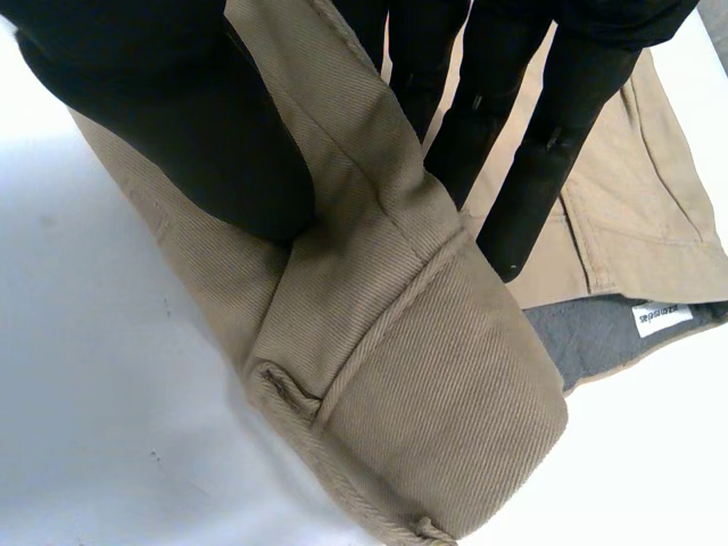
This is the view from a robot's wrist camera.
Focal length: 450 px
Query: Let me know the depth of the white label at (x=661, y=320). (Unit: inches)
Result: I'd say 10.5 in.
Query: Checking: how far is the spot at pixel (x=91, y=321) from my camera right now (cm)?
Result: 11.0 cm, roughly.
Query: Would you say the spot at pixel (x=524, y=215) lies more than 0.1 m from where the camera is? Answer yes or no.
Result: Yes
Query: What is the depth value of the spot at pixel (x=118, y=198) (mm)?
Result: Approximately 121 mm.
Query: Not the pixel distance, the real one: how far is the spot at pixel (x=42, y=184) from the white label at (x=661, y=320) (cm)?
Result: About 30.7 cm apart.
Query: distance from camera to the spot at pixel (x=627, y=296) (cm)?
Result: Around 25.2 cm.
